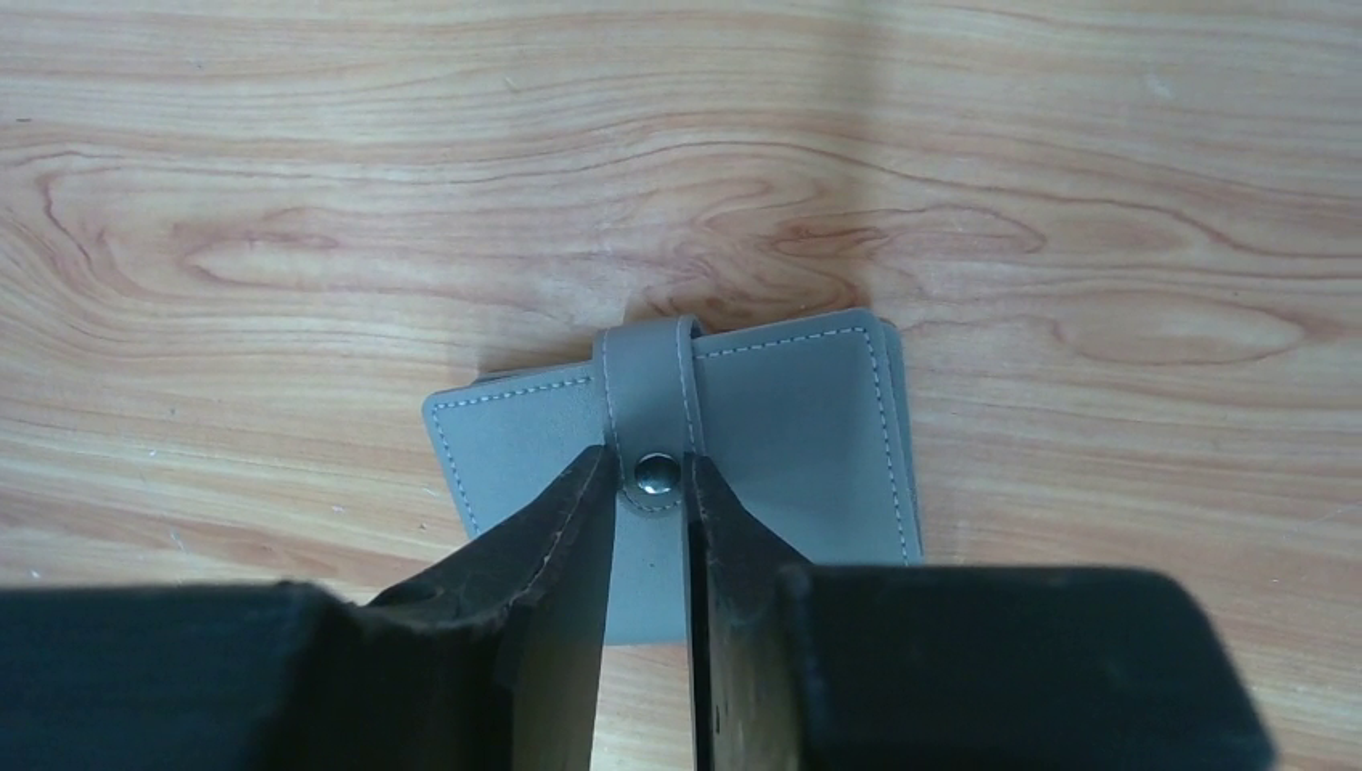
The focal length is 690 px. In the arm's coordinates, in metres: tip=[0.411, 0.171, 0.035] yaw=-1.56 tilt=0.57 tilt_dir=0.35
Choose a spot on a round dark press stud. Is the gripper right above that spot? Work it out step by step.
Round dark press stud: pixel (659, 469)
Spot straight below the gripper: (646, 465)
Offset right in the image ≈ 0.004 m
Offset up in the image ≈ 0.000 m
Image right, in the arm's axes = (cos(yaw), sin(yaw)) = (cos(-1.56), sin(-1.56)) = (0.011, -1.000)
Image up, in the arm's axes = (-sin(yaw), cos(yaw)) = (1.000, 0.011)
Move = offset right × image right + offset up × image up = 0.004 × (0.011, -1.000) + 0.000 × (1.000, 0.011) = (0.000, -0.004) m
New position = tip + move = (0.411, 0.171) + (0.000, -0.004) = (0.411, 0.167) m
Distance to move = √(0.000² + (-0.004)²) = 0.004 m
Lined up (within 0.02 m)? 0.004 < 0.02, so yes
